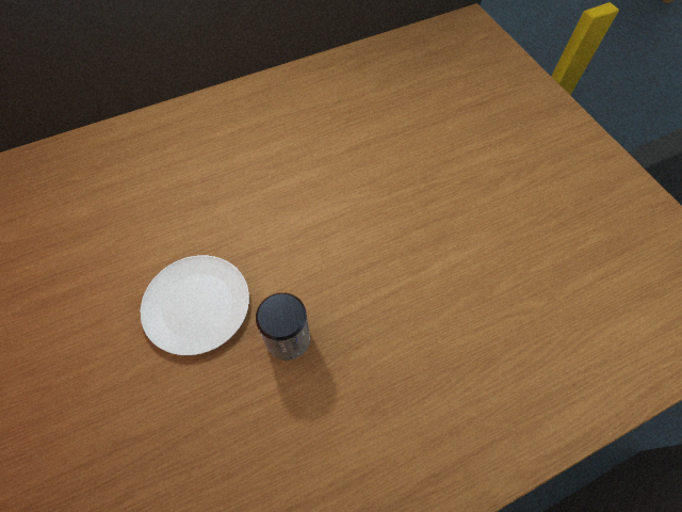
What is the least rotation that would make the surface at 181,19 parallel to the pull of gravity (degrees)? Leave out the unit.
0
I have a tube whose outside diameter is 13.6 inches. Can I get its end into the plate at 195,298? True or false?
False
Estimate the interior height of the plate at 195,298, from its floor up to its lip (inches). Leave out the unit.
0.5
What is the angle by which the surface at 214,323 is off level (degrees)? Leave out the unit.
1
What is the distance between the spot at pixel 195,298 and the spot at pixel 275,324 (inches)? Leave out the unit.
8.2
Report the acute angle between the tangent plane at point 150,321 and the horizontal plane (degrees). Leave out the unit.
23
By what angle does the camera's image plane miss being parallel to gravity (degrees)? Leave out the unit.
62
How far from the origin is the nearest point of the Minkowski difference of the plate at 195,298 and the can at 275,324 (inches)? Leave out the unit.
1.6
